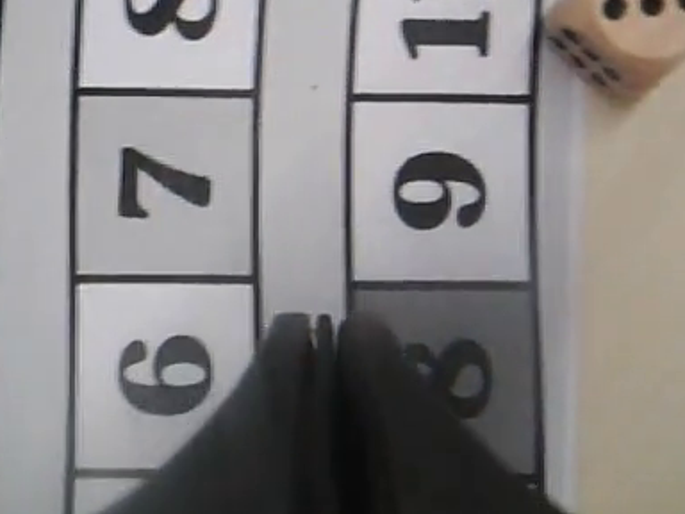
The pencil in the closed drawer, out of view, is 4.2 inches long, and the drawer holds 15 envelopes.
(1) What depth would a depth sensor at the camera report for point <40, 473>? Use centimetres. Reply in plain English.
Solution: Maybe 21.8 cm.
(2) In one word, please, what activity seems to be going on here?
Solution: Gaming
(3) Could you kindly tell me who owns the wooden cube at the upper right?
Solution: I'm sorry, but the photo can't show who owns it.
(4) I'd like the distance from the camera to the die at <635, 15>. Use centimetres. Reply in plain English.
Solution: 18.2 cm from the camera.
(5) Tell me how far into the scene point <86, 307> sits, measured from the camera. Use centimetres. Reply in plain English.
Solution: 21.6 cm, roughly.
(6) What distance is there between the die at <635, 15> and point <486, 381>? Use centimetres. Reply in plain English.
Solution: About 9.1 cm, straight-line.
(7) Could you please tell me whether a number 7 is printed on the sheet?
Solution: Yes, it is.
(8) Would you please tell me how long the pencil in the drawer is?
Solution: The pencil in the drawer is 4.2 inches long.
